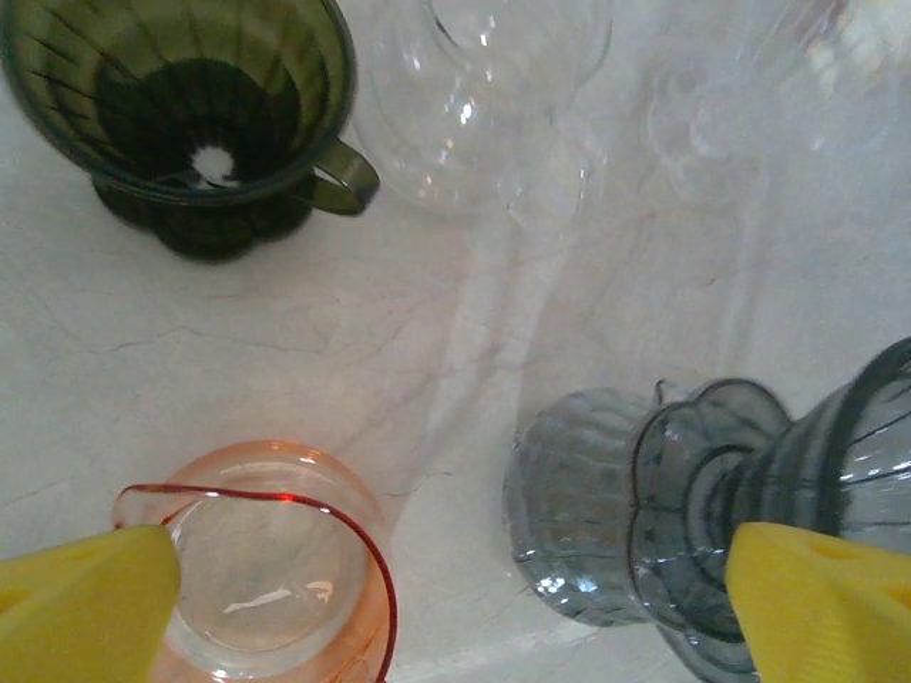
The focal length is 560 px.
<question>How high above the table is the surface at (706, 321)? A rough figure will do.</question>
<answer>0 centimeters.</answer>
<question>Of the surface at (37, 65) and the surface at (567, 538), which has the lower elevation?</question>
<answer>The surface at (567, 538).</answer>
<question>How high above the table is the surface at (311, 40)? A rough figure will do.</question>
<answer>7 centimeters.</answer>
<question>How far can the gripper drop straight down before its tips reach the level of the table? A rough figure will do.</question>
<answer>16 centimeters.</answer>
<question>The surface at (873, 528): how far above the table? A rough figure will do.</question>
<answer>13 centimeters.</answer>
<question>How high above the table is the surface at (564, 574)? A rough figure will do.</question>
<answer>4 centimeters.</answer>
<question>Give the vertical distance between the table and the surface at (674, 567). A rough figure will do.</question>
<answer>10 centimeters.</answer>
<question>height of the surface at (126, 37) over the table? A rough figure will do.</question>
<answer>5 centimeters.</answer>
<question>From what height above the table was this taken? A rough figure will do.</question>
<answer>26 centimeters.</answer>
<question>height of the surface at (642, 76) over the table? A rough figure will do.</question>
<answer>0 centimeters.</answer>
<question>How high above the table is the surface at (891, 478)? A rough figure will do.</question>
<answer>13 centimeters.</answer>
